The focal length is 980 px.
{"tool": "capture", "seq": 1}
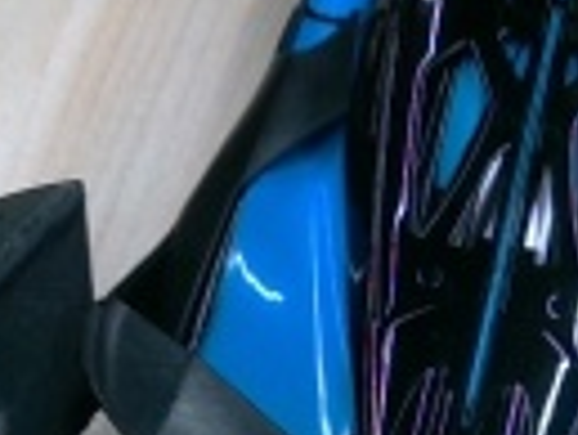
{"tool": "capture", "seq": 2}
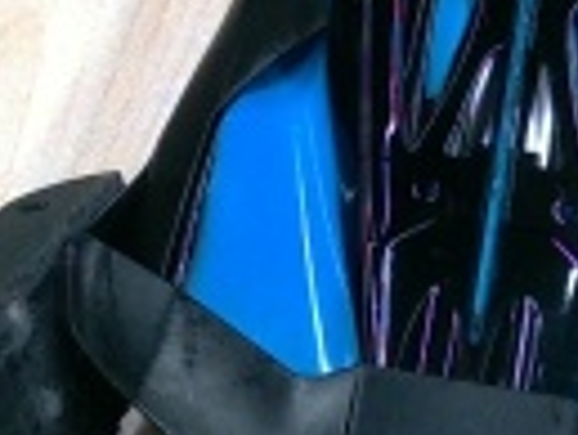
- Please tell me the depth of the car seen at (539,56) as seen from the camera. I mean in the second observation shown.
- 8 cm
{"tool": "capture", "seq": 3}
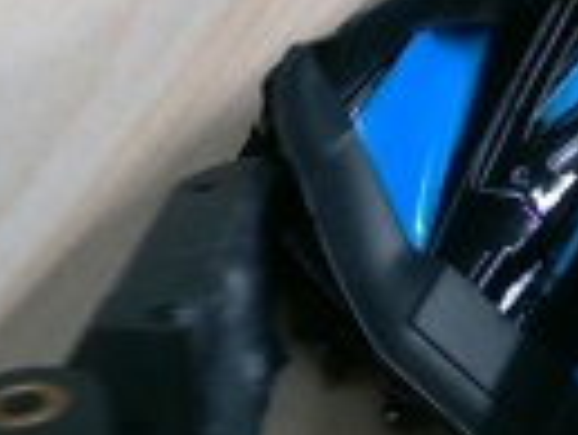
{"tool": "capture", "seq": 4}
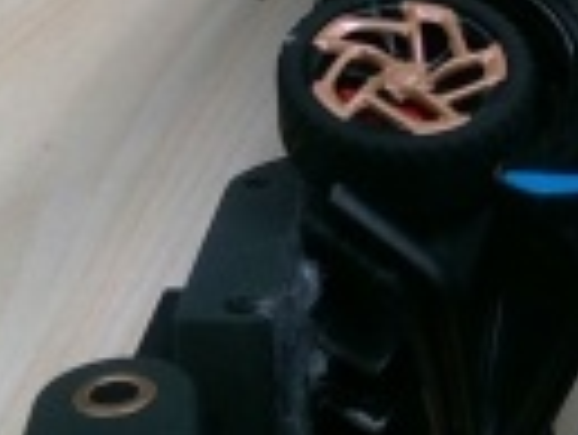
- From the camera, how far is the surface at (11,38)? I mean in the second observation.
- 14 cm
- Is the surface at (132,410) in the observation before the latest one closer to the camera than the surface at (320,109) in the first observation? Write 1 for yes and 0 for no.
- 1
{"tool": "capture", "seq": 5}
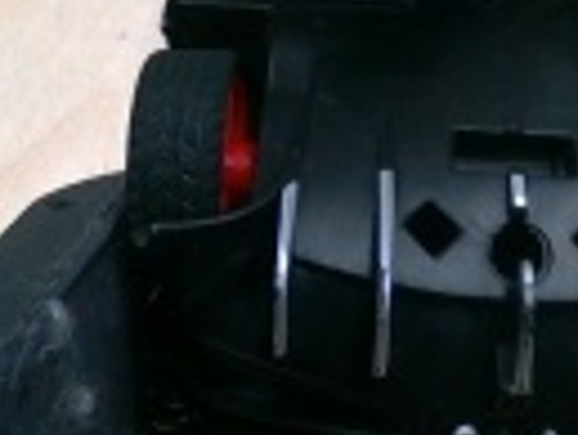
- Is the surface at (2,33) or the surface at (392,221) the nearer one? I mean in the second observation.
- the surface at (392,221)
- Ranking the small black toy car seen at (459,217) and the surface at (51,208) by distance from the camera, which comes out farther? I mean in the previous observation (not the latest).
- the surface at (51,208)
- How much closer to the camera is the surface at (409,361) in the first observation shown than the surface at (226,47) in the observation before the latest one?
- 10 cm
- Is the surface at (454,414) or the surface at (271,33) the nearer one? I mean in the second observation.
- the surface at (454,414)
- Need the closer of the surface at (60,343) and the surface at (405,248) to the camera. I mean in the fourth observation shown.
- the surface at (405,248)
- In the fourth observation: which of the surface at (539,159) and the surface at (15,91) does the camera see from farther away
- the surface at (15,91)
